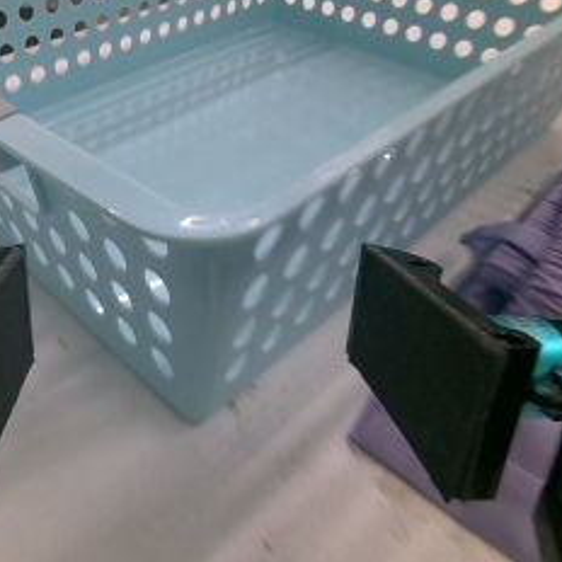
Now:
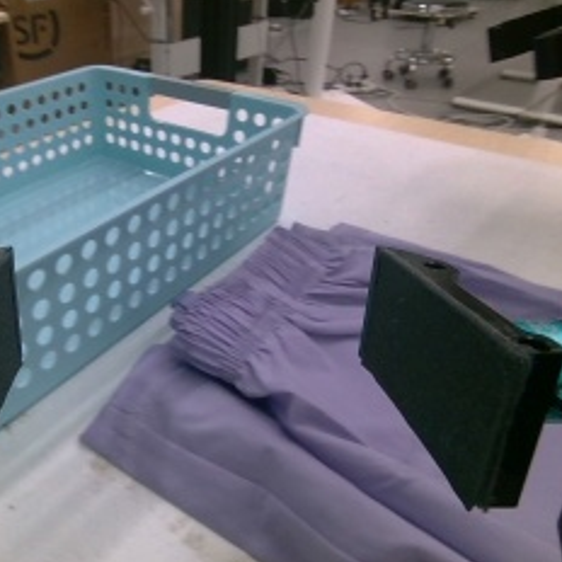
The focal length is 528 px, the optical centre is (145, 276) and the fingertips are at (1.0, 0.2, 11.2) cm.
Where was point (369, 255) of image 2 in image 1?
out of view
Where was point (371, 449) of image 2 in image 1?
out of view
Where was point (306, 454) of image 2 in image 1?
out of view
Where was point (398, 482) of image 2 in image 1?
out of view
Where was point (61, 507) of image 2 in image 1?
[349, 556]
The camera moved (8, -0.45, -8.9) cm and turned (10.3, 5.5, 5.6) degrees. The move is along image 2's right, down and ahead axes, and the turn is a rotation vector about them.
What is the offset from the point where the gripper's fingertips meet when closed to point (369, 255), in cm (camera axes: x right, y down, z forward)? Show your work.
In image 1: out of view, so can't triangulate
Estimated depth ~ 32.2 cm
Right of the camera = (x - centre x) * depth / focal length = (369 - 145) * 32.2 / 528 = 13.7 cm
Down from the camera = (y - centre y) * depth / focal length = (255 - 276) * 32.2 / 528 = -1.3 cm
Offset = (right, down, depth) - fingertips = (13.7, -1.3, 32.2) - (1.0, 0.2, 11.2) = (12.7, -1.5, 21.0) cm
If I closed now, would that point be between the fingertips? no
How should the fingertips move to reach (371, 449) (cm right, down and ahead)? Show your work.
In image 1: out of view, so can't triangulate
Estimated depth ~ 19.4 cm
Right of the camera = (x - centre x) * depth / focal length = (371 - 145) * 19.4 / 528 = 8.3 cm
Down from the camera = (y - centre y) * depth / focal length = (449 - 276) * 19.4 / 528 = 6.4 cm
Offset = (right, down, depth) - fingertips = (8.3, 6.4, 19.4) - (1.0, 0.2, 11.2) = (7.3, 6.2, 8.2) cm
If I closed now, would that point be between the fingertips? no
